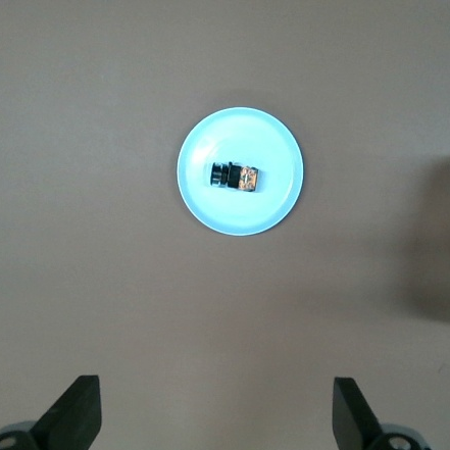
From the tips of the fingers, how far forward along the approach axis is the switch at [236, 178]? 16.6 inches
Operator question: how far should I jog the arm left/right and up/down to center on the switch at [236, 178]? right by 0.0 inches, then up by 5.1 inches
